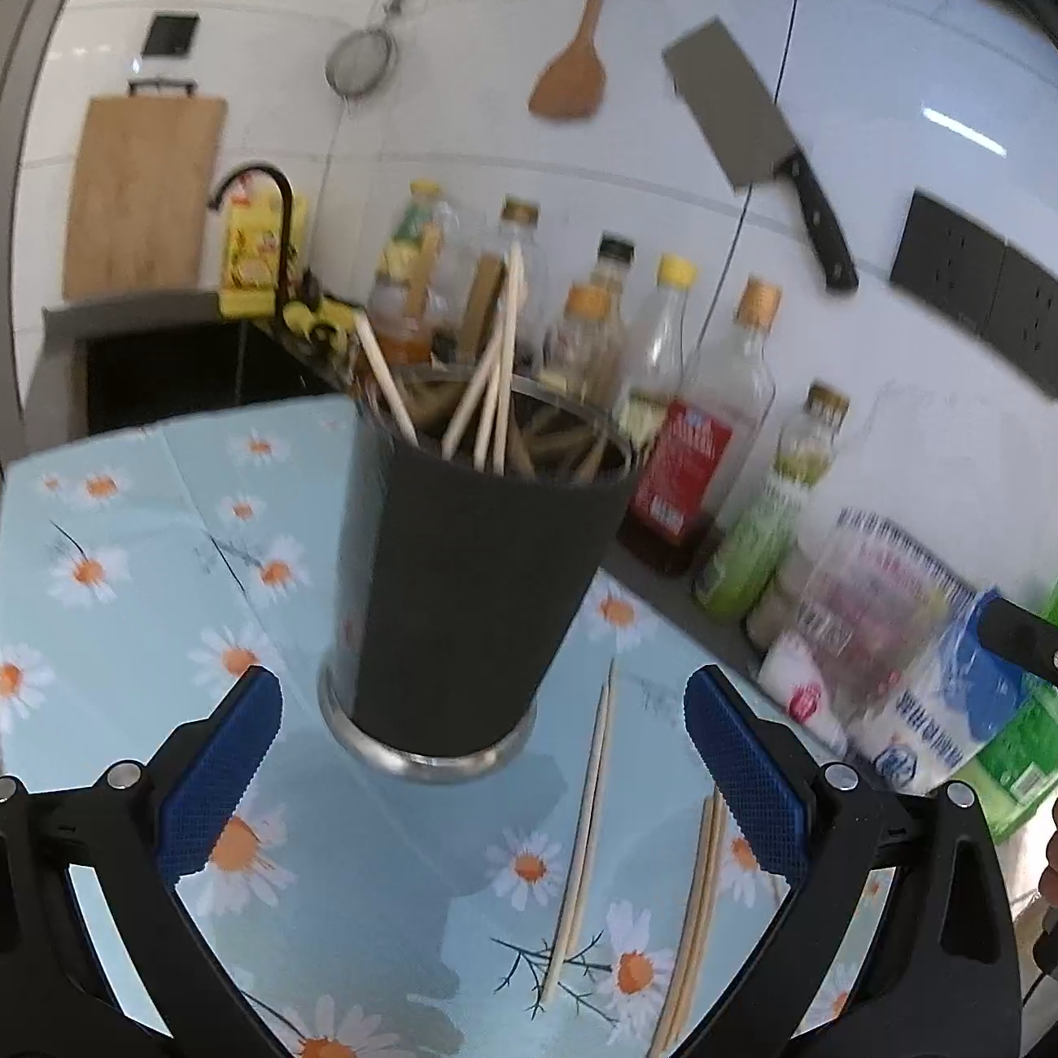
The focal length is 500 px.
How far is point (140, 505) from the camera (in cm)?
31.6
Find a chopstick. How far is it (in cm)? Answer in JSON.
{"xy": [588, 820], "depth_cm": 21.5}
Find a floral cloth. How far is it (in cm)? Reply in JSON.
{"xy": [384, 916], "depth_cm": 15.7}
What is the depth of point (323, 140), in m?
0.701
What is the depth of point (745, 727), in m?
0.083
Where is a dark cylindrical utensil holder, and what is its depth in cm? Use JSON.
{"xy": [465, 574], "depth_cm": 15.7}
